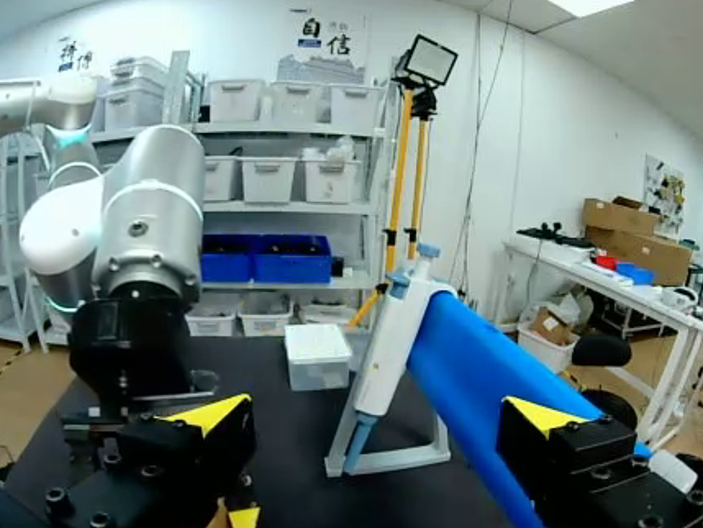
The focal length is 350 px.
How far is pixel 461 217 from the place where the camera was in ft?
8.31

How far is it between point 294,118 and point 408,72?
640 mm

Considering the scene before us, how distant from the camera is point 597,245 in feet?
8.60

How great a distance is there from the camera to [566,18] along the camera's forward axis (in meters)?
1.81

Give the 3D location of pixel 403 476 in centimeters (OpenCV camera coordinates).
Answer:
(6.2, 26.6, 37.2)

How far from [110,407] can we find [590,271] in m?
2.01

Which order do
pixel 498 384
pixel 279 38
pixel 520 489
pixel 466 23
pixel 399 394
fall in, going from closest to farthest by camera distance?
pixel 520 489, pixel 498 384, pixel 399 394, pixel 279 38, pixel 466 23

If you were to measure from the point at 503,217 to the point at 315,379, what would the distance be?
8.181ft

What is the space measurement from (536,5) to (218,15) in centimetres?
231.8

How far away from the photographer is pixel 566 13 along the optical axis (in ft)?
5.70

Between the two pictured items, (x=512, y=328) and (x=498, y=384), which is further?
(x=512, y=328)

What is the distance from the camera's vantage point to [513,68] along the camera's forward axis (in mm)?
2306

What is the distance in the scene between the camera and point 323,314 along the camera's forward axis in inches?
83.71

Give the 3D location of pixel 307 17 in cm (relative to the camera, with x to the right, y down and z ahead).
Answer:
(-34.6, -173.3, 196.9)

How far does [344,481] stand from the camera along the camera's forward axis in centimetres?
36.4

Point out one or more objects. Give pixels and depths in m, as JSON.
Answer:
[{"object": "blue stand", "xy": [479, 373], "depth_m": 0.181}, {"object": "pipette", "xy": [389, 341], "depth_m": 0.255}]

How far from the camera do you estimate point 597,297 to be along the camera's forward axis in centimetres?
258.2
